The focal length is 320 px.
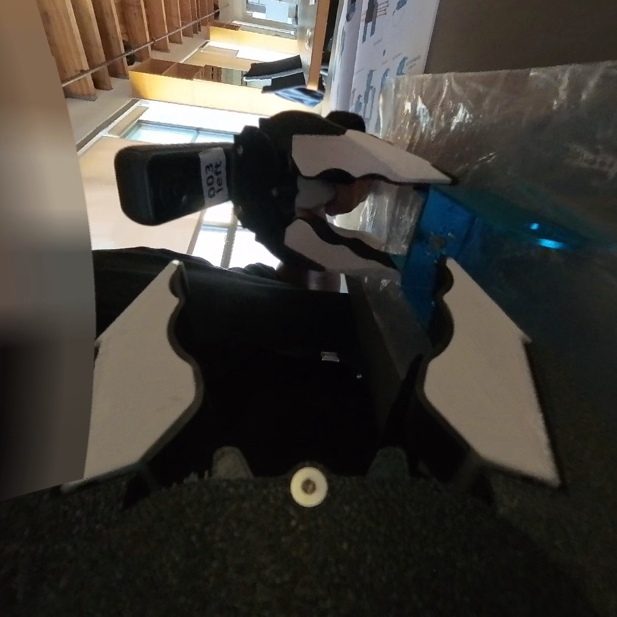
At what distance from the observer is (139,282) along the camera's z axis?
9.63 inches

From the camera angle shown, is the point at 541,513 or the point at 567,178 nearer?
the point at 541,513

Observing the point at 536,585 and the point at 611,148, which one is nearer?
the point at 536,585

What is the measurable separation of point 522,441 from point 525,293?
76 mm

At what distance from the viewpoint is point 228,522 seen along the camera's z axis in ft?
0.165

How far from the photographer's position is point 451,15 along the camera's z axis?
0.169 m

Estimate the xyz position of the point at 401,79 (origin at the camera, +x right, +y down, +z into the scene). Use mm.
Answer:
(72, -180, 231)

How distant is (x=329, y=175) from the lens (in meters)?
0.190

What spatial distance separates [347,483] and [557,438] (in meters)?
0.044

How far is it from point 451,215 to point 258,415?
8.15 inches

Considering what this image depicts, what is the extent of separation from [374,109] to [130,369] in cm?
32.4

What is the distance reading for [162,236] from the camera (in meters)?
2.437

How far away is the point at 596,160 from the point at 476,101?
7.9 centimetres

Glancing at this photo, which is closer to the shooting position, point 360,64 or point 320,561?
point 320,561

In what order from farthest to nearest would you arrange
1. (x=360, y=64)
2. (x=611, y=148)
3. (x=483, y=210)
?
(x=360, y=64), (x=483, y=210), (x=611, y=148)

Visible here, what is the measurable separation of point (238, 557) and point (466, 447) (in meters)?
0.044

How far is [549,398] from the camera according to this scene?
0.234 ft

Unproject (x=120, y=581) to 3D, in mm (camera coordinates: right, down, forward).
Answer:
(-25, 36, 45)

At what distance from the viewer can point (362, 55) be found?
33.1 cm

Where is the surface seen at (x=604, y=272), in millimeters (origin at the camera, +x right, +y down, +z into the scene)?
(87, -11, 91)

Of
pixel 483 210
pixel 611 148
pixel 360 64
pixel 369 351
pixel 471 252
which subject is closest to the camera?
pixel 611 148

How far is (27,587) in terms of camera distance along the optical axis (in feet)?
0.158

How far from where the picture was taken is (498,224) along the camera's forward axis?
0.102 metres
